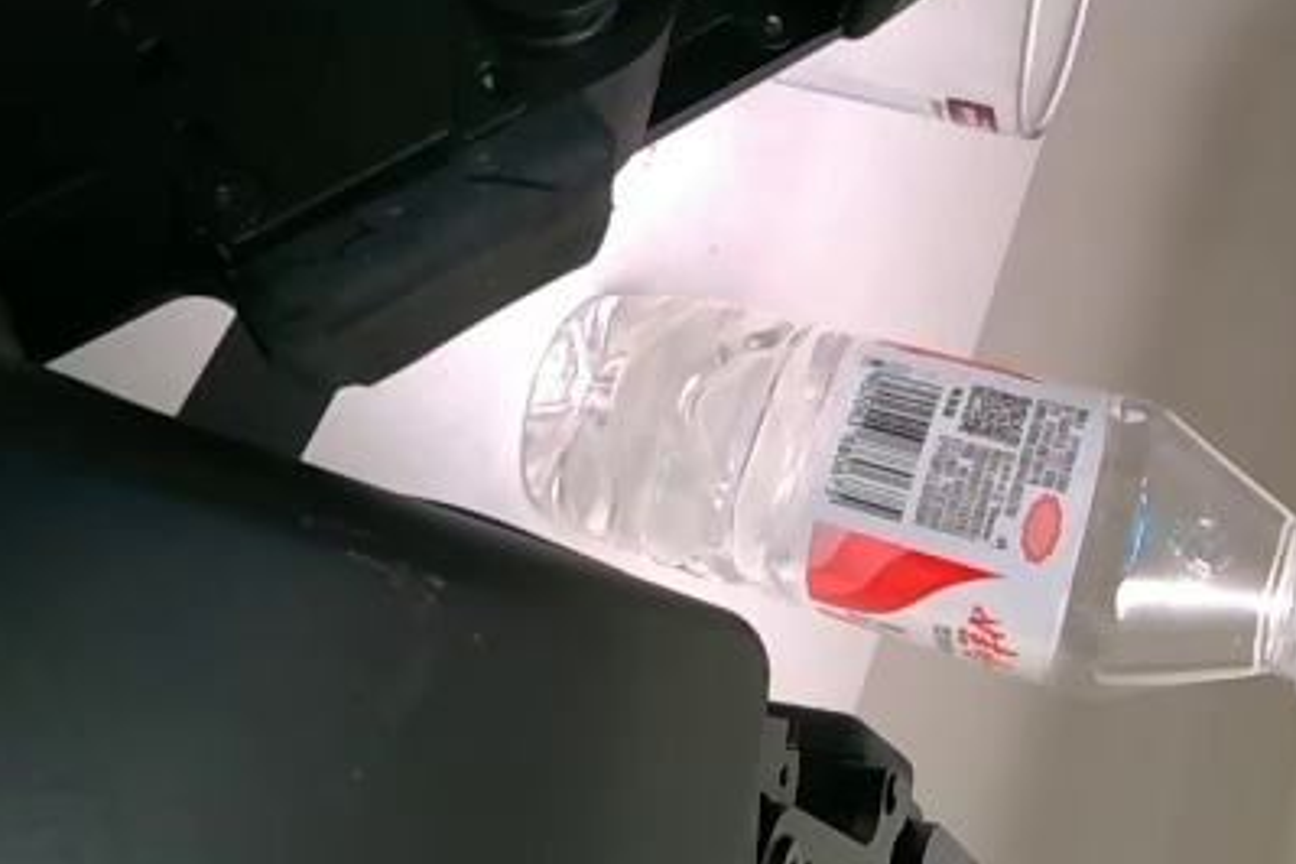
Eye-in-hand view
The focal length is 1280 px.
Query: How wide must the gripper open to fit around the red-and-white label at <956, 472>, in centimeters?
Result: It measures about 4.8 cm.
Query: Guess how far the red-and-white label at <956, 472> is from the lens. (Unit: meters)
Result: Maybe 0.229 m.
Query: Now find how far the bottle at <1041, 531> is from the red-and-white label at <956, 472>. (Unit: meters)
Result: That's roughly 0.018 m.
